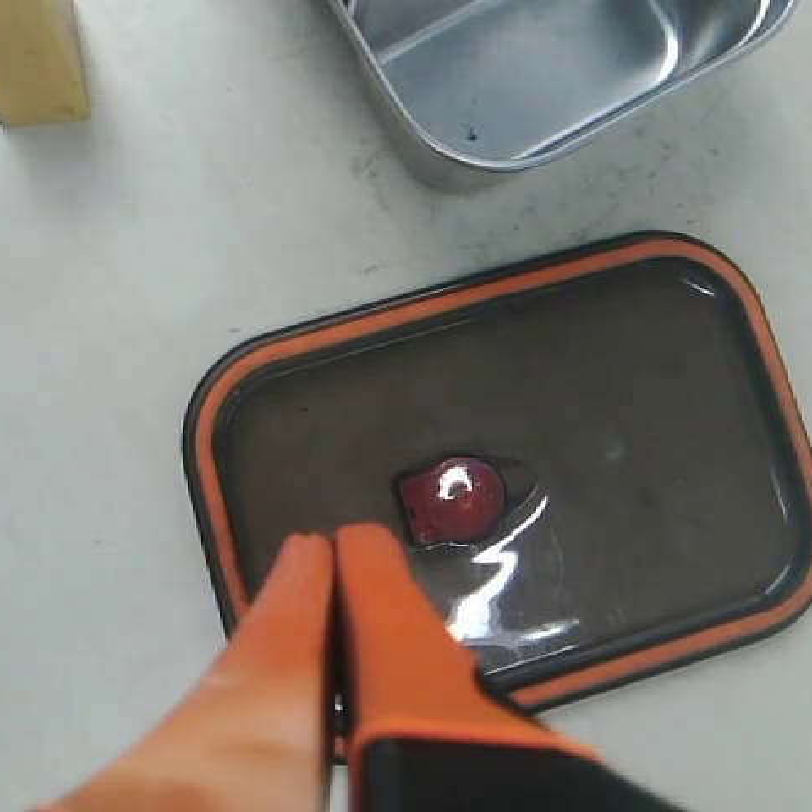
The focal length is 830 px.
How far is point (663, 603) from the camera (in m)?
0.308
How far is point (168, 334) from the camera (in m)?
0.310
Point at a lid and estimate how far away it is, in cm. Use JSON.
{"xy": [640, 389], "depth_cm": 31.7}
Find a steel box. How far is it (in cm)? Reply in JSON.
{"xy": [540, 83], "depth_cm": 33.1}
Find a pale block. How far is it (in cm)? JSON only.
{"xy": [10, 60], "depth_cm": 28.1}
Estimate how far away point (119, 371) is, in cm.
30.8
